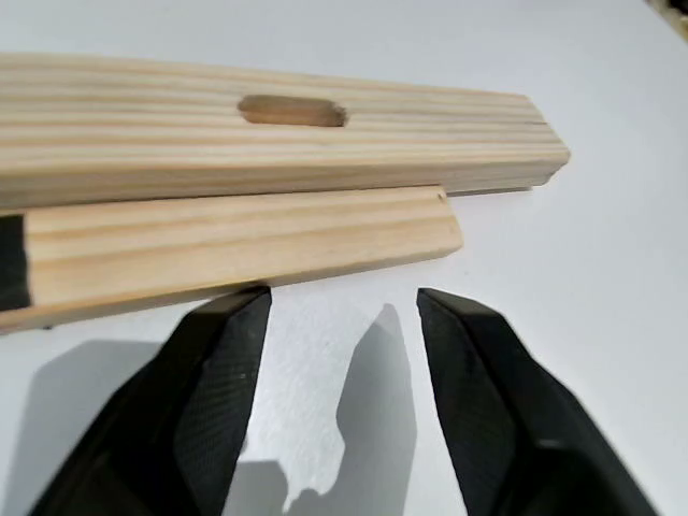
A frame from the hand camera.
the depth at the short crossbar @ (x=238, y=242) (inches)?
3.8
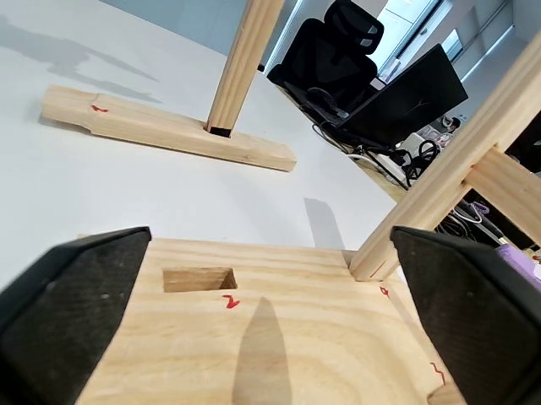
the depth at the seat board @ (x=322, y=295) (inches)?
6.4
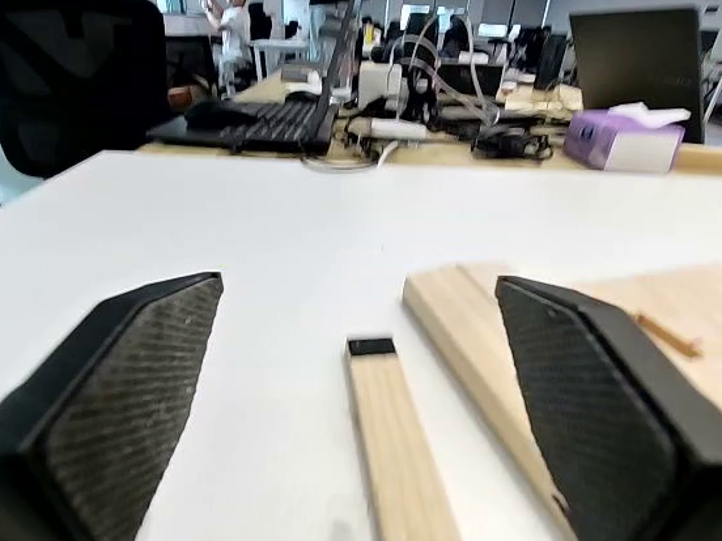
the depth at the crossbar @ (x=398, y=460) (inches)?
6.2
